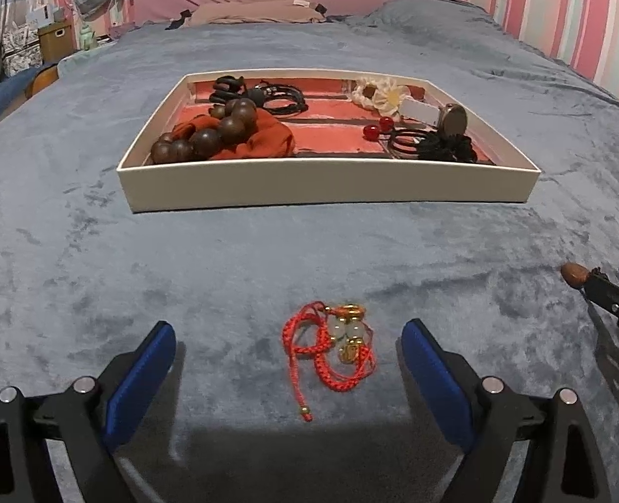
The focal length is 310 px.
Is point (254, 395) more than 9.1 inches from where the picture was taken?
Nope.
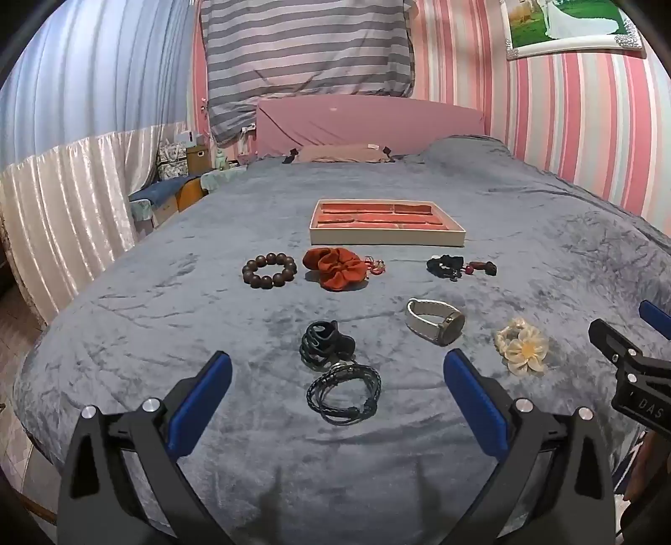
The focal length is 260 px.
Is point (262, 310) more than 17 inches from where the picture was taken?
Nope.
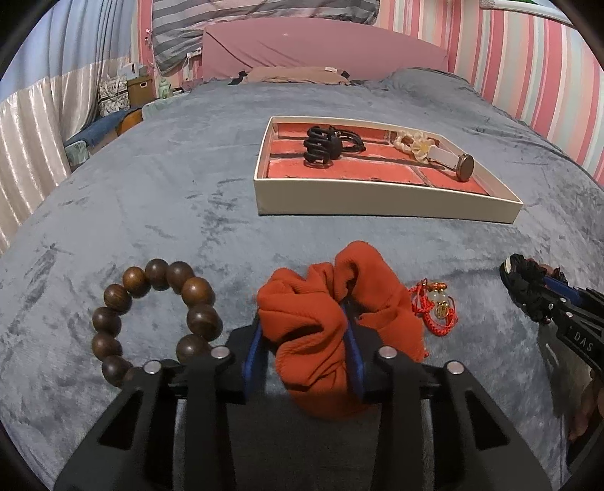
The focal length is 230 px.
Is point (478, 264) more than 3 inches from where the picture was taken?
Yep.
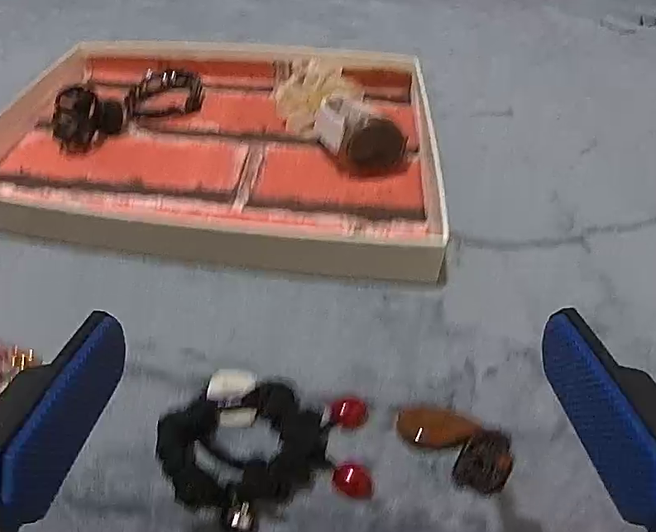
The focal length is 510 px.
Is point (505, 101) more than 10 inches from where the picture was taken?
Yep.
